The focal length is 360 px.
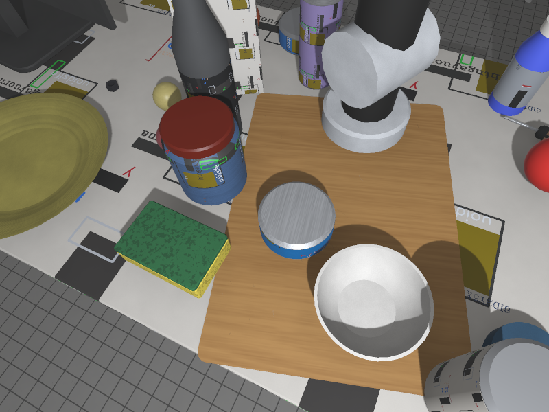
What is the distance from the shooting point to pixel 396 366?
347 mm

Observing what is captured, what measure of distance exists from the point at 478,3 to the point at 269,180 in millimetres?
1864

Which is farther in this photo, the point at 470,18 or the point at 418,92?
the point at 470,18

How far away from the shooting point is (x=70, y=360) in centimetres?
100.8

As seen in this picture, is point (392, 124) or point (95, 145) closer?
point (392, 124)

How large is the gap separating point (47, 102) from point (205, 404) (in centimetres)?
79.6

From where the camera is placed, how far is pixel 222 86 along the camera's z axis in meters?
0.412

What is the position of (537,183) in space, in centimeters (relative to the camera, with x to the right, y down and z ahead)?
(30.1, -2.6, 41.6)

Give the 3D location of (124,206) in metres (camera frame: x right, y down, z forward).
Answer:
(-0.186, 0.000, 0.451)

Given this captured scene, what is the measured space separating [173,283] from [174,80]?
0.331 meters

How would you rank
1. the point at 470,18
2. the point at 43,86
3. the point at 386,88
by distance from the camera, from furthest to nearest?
the point at 470,18, the point at 43,86, the point at 386,88

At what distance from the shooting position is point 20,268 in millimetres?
1155

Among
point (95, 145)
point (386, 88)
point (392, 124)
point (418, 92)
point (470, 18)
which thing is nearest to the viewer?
point (386, 88)

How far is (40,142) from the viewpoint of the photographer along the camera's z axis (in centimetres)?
50.5

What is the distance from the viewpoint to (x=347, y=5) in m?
1.778

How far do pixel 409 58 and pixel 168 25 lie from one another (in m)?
0.446

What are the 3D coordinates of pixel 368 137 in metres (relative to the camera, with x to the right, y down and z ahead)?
(0.116, -0.084, 0.446)

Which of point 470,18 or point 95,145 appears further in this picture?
point 470,18

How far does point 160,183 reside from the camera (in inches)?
18.35

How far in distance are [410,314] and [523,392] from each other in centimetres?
13.3

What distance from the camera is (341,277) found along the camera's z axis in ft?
1.249

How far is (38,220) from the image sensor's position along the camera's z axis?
0.423m

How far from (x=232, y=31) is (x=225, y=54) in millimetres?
84
